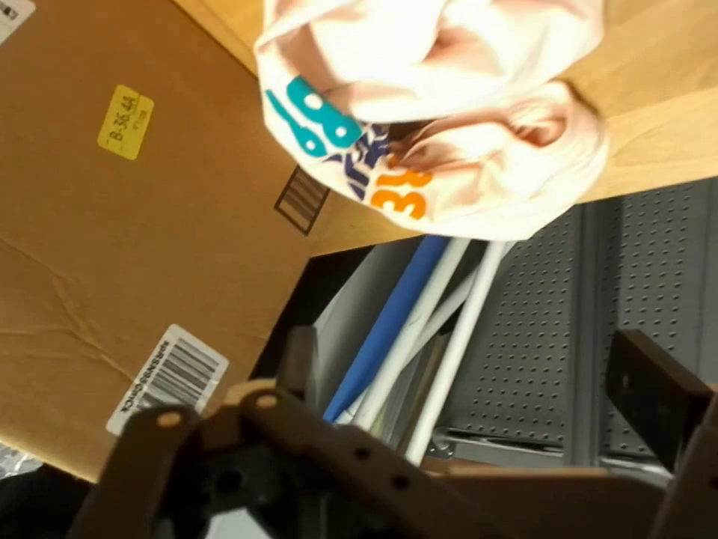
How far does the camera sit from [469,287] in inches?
42.12

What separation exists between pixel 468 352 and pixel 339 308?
323 millimetres

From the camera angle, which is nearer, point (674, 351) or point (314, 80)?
point (314, 80)

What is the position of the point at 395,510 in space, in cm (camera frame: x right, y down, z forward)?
(0.5, 3.4, 7.8)

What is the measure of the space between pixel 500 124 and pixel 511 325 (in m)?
0.74

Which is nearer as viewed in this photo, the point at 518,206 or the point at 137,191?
the point at 137,191

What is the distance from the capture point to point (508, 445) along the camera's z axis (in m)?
0.92

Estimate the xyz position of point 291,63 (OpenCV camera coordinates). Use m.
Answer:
(-0.038, -0.116, 0.309)

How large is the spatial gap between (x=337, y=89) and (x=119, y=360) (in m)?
0.21

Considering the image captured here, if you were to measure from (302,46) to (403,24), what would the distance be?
58 millimetres

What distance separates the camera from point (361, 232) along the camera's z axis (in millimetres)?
577

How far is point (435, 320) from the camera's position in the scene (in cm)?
107.3

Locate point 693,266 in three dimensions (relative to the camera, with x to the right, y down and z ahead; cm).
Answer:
(59.1, -0.5, 96.6)

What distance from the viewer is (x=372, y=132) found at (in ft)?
1.13

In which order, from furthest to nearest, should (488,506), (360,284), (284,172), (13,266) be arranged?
1. (360,284)
2. (284,172)
3. (13,266)
4. (488,506)

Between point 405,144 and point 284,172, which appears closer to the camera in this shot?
point 405,144

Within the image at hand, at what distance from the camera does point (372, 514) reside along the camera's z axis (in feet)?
0.26

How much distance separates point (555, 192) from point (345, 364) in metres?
0.92

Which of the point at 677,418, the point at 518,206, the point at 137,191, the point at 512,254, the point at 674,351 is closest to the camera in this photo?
the point at 677,418

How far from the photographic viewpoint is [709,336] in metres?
0.87

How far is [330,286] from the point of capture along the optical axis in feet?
2.88

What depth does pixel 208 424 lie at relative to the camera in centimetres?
11.4

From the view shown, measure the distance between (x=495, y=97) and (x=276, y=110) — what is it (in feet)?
0.42
